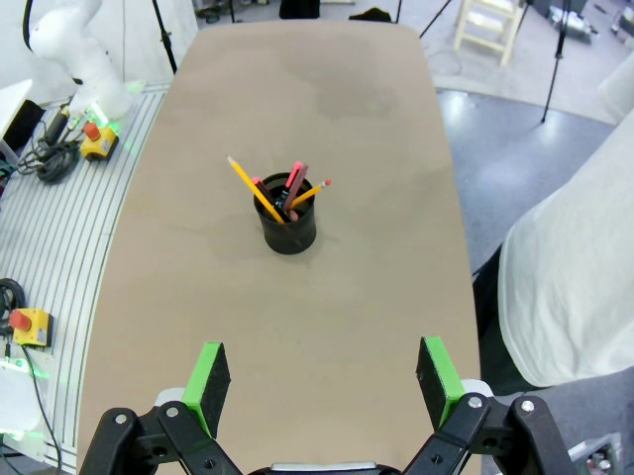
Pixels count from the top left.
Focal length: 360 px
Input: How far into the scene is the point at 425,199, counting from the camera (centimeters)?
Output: 59.0 cm
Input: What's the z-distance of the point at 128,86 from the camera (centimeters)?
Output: 92.4 cm
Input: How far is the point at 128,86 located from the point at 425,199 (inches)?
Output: 36.9 in
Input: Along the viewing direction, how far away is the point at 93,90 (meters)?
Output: 0.757 m
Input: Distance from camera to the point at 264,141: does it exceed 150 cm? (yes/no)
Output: no
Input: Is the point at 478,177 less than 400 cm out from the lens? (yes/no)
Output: yes
